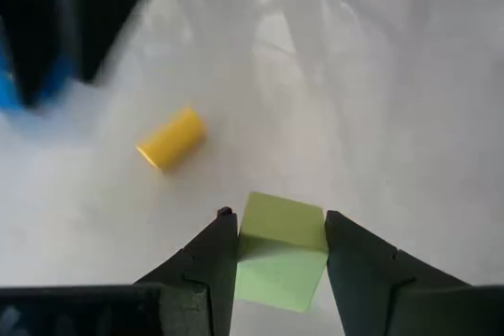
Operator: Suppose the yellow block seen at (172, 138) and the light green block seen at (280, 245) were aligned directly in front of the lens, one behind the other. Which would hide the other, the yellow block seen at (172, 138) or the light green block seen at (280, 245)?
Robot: the light green block
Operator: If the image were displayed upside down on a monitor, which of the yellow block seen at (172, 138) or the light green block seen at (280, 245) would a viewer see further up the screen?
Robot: the light green block
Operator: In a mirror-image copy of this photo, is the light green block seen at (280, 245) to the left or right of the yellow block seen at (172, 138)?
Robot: left
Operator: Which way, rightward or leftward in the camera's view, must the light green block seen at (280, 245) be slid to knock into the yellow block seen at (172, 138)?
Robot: leftward
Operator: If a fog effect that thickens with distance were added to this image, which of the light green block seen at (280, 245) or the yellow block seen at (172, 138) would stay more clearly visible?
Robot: the light green block
